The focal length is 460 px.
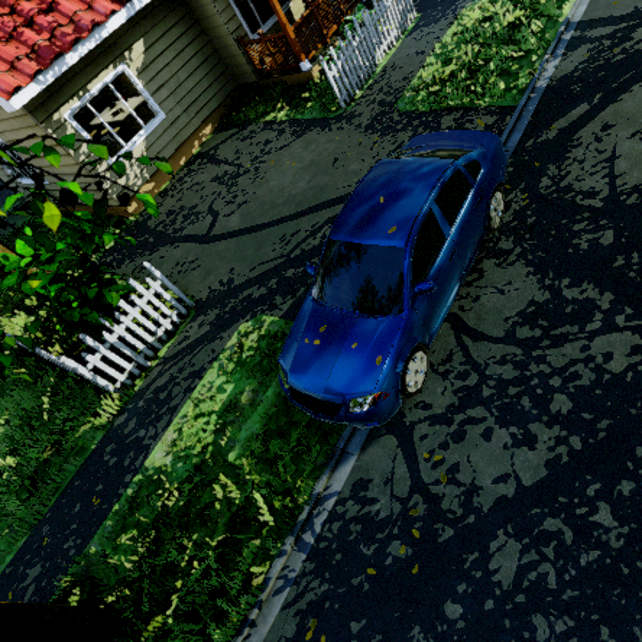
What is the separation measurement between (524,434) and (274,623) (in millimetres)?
3256

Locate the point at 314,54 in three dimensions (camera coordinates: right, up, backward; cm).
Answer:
(-8, 706, -1255)

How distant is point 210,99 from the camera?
43.9 feet

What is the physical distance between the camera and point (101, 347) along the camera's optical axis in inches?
304

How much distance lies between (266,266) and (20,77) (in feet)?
20.7

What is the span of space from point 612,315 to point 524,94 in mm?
5216

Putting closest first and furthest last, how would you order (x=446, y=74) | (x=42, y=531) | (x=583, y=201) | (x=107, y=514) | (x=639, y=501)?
(x=639, y=501) → (x=583, y=201) → (x=107, y=514) → (x=42, y=531) → (x=446, y=74)

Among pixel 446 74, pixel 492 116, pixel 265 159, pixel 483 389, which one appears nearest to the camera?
pixel 483 389

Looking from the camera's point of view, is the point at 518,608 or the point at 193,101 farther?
the point at 193,101

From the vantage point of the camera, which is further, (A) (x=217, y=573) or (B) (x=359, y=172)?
(B) (x=359, y=172)

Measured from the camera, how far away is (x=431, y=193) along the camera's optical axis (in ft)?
17.8

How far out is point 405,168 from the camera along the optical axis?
5.98 m

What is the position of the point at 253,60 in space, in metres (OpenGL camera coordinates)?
(-1.70, 7.01, -12.94)

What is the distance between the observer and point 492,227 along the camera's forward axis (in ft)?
20.7

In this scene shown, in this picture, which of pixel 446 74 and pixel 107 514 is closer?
pixel 107 514

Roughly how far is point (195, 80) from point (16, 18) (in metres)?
3.87

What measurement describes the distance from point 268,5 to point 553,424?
16.4 meters

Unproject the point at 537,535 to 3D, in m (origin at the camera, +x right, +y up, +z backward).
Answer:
(2.01, -1.99, -4.02)

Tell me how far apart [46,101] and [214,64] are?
4.56 metres

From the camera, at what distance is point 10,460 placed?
8.33 meters

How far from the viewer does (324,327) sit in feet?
18.4

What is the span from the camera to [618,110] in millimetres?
6810

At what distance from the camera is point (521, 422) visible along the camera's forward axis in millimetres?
4707
